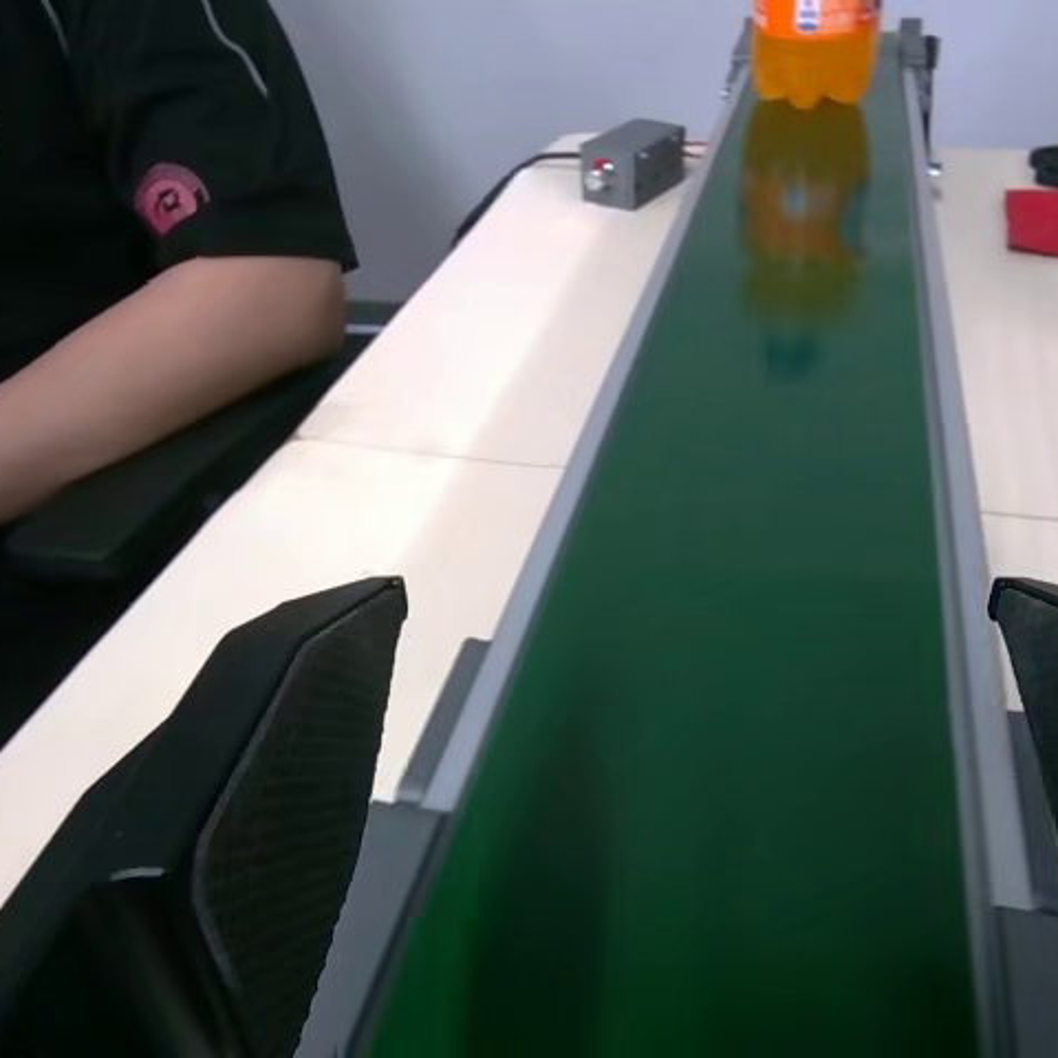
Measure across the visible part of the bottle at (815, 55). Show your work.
Actual span ≈ 5.8 cm
Opposite edges: (754, 55), (873, 55)
Span in pixels = 873 - 754 = 119 px
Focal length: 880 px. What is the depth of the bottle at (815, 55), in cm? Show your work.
Depth = focal length · actual span / span in pixels = 880 · 5.8 / 119 = 42.9 cm
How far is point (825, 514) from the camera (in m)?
0.190
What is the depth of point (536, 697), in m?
0.156
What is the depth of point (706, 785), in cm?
14.0
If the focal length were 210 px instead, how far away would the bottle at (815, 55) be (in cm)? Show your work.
Depth = focal length · actual span / span in pixels = 210 · 5.8 / 119 = 10.2 cm
